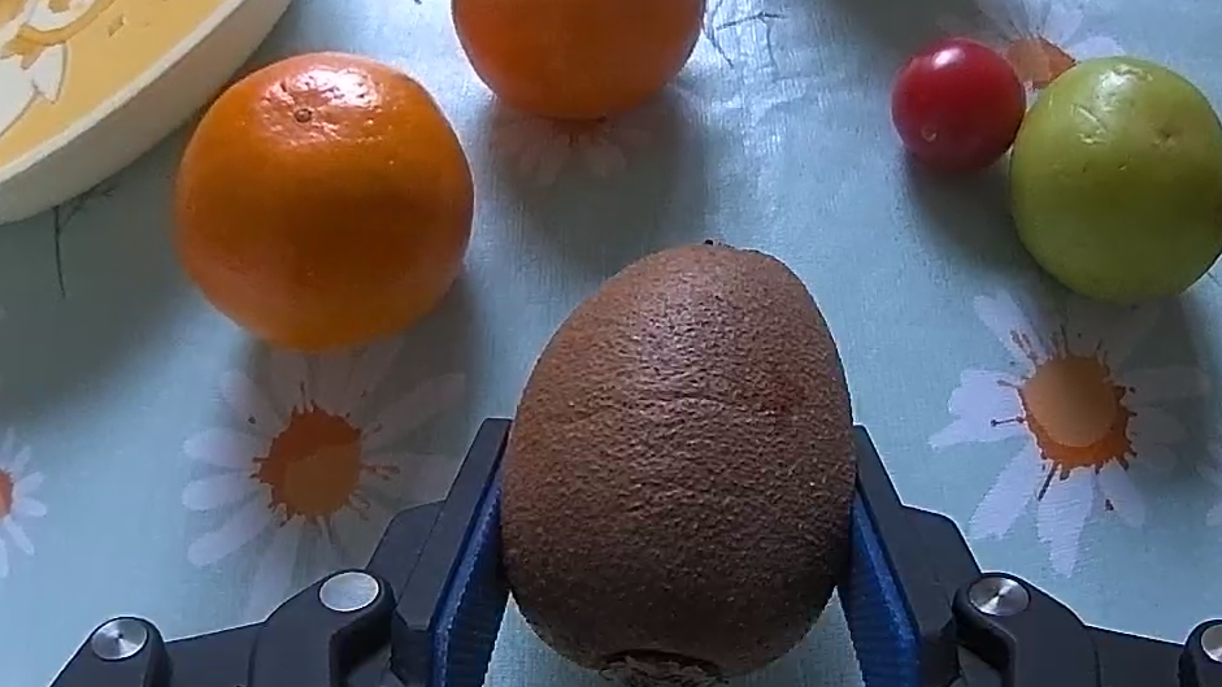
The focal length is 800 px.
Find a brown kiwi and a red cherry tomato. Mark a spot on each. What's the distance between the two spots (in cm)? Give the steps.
Brown kiwi: pixel (682, 459), depth ≈ 9.1 cm
Red cherry tomato: pixel (956, 100), depth ≈ 16.7 cm
Offset in the image plane ≈ 8.3 cm
Depth offset = 16.7 − 9.1 = 7.6 cm
Total distance = √(offset in the image plane² + depth offset²) = √(8.3² + 7.6²) = 11.3 cm
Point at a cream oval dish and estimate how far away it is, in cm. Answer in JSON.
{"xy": [83, 16], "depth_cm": 21.0}
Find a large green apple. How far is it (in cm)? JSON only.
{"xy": [1121, 177], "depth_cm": 13.3}
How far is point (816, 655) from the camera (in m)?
0.123
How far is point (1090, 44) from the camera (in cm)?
21.1
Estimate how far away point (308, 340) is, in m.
0.133
